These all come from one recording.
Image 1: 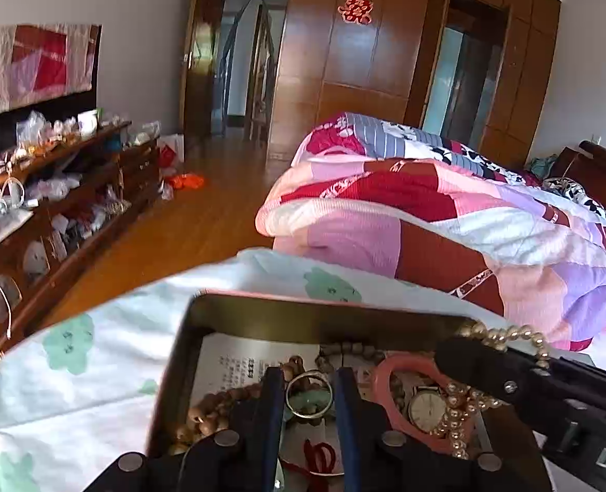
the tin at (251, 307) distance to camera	19.3 centimeters
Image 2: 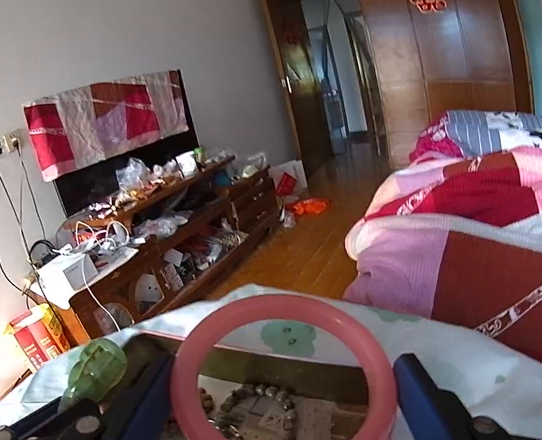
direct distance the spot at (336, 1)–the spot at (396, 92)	164.5 centimeters
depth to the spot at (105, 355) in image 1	17.3 centimeters
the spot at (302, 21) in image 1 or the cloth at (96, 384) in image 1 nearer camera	the cloth at (96, 384) in image 1
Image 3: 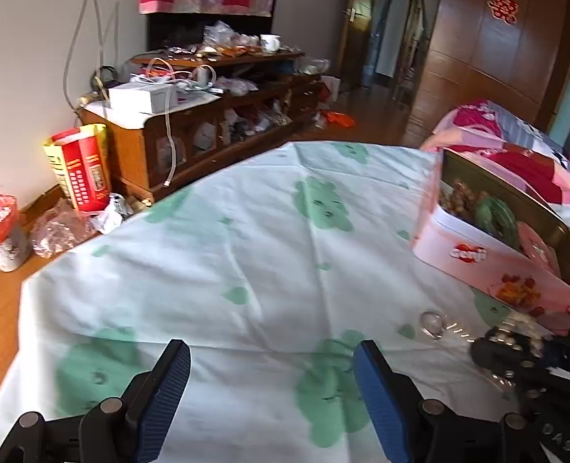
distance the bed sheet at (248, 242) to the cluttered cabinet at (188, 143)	106.5 centimeters
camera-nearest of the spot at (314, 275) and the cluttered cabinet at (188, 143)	the spot at (314, 275)
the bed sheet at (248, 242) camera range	20.1 centimeters
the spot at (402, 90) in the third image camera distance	342.1 centimeters
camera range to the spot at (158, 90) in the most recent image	85.1 centimeters
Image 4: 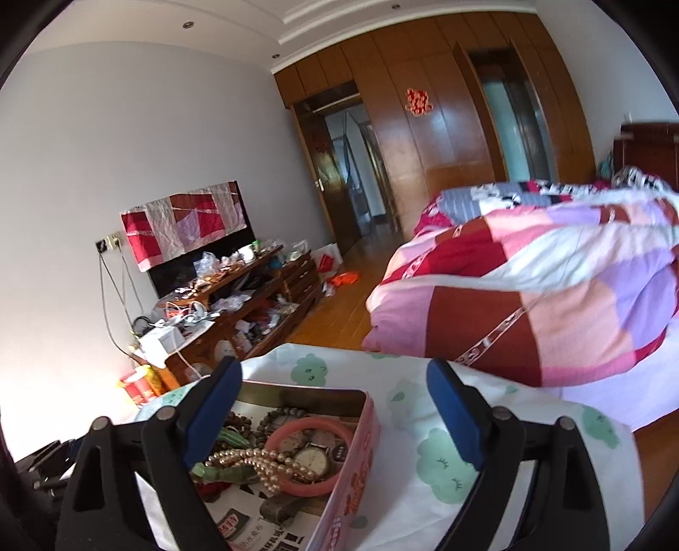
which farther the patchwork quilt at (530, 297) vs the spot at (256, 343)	the spot at (256, 343)
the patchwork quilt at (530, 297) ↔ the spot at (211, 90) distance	269.8 centimeters
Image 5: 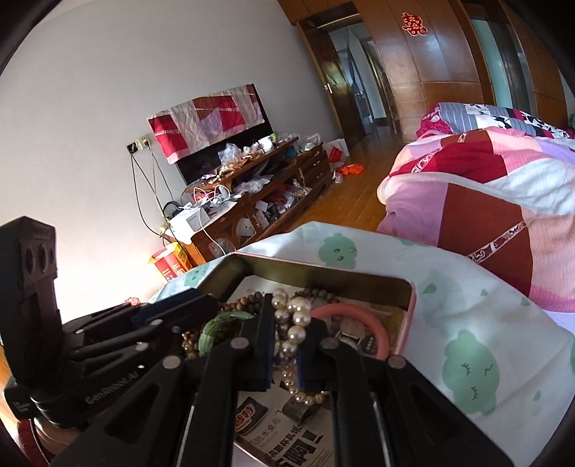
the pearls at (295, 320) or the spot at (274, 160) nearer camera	the pearls at (295, 320)
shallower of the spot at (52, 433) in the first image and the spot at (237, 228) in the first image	the spot at (52, 433) in the first image
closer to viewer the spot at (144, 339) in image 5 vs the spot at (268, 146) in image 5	the spot at (144, 339) in image 5
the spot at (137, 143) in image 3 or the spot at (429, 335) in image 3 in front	the spot at (429, 335) in image 3
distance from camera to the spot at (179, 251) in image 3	18.4 centimeters
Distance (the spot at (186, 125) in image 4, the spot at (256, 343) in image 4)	174.1 centimeters
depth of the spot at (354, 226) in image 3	23.7 centimeters
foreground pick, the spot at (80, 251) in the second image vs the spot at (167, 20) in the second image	the spot at (80, 251) in the second image
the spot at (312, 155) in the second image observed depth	329.6 centimeters
